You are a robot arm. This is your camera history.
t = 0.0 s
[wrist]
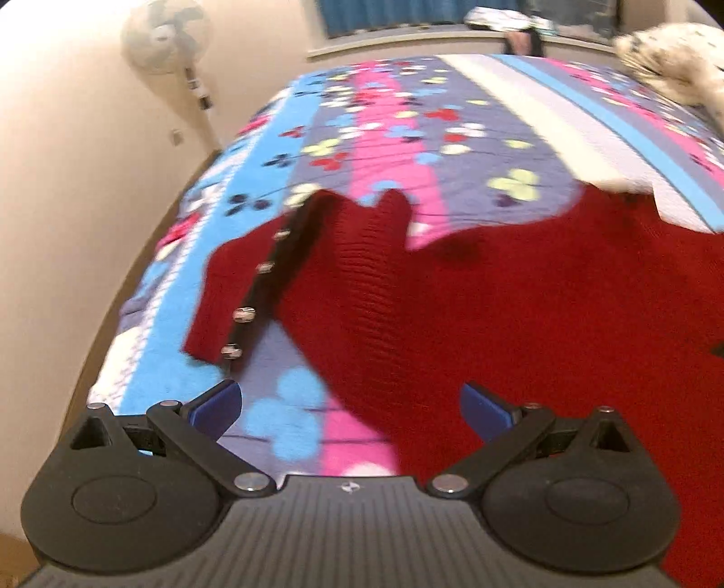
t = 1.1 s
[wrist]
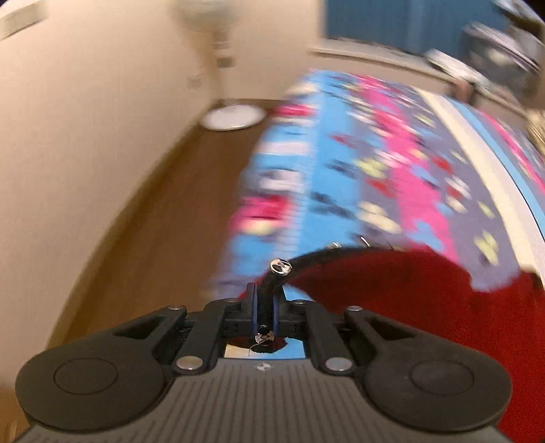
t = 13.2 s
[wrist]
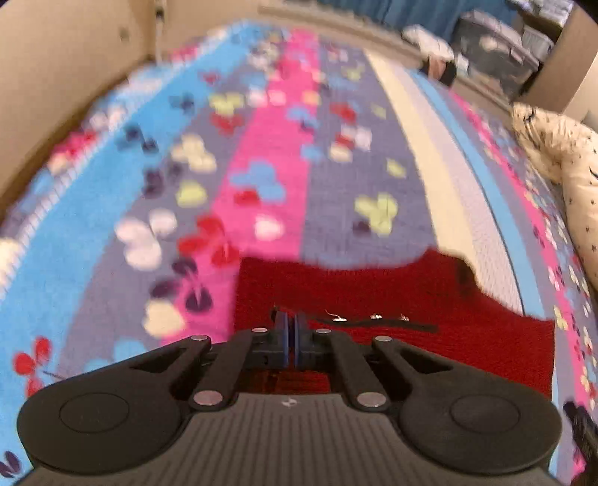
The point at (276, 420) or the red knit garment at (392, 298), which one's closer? I'd say the point at (276, 420).
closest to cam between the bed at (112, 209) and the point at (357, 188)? It looks like the bed at (112, 209) is nearer.
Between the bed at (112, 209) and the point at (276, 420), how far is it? Roughly 318 mm.
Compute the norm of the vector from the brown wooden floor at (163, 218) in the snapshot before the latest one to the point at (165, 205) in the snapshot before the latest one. About 88 mm, straight-line.
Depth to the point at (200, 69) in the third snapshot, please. Roughly 514 mm.
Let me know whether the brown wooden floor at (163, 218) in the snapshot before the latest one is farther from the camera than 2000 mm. no
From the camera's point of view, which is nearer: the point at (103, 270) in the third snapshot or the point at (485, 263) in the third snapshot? The point at (103, 270) in the third snapshot is nearer.
